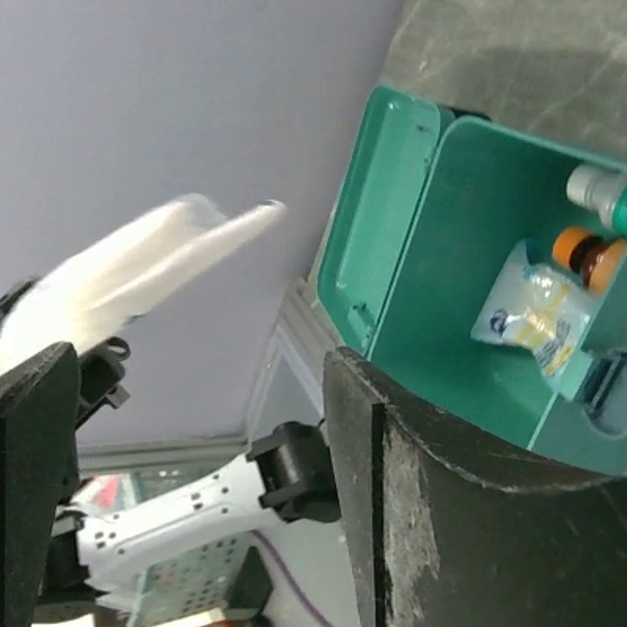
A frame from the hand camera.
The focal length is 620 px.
depth relative to the camera, the kit seen at (450, 219) vs the packet seen at (143, 258): farther or closer? -> farther
Could you check whether the packet seen at (143, 258) is right or left of the gripper in this image? -> left
Would you say the claw sits to the left of the kit seen at (450, 219)? (Y/N) -> Y.
